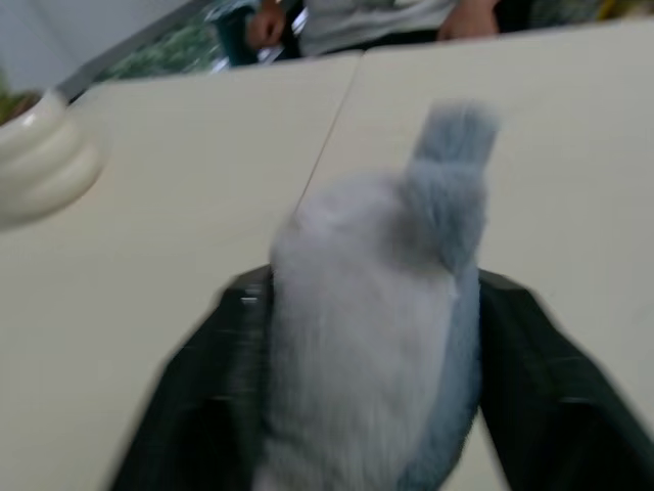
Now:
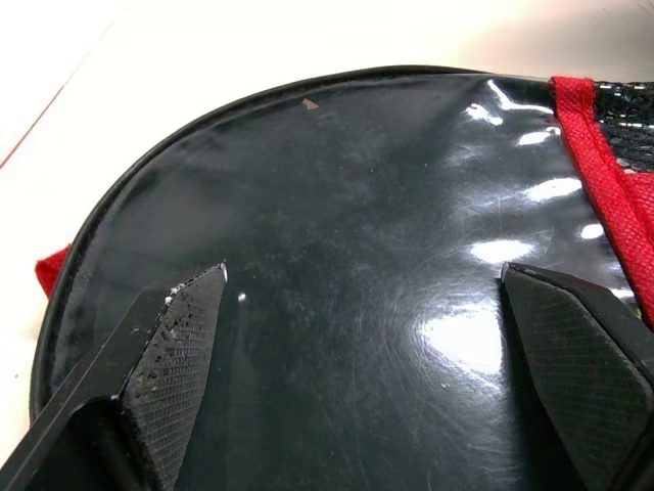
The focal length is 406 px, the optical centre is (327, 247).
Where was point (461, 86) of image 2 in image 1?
out of view
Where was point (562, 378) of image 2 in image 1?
on the gripper
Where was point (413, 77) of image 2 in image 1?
out of view
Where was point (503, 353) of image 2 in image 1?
out of view
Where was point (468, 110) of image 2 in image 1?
out of view
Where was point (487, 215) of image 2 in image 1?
out of view
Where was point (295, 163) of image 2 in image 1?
out of view
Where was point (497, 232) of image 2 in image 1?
out of view
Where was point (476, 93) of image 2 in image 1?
out of view
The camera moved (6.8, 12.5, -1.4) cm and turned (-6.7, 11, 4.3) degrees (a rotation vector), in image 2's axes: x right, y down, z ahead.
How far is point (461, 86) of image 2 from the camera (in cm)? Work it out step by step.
Same point in image 1: out of view, so can't triangulate
Estimated depth: about 14.4 cm
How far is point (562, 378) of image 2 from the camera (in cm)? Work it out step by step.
Same point in image 1: it moves with the camera, so can't triangulate
Estimated depth: about 7.5 cm
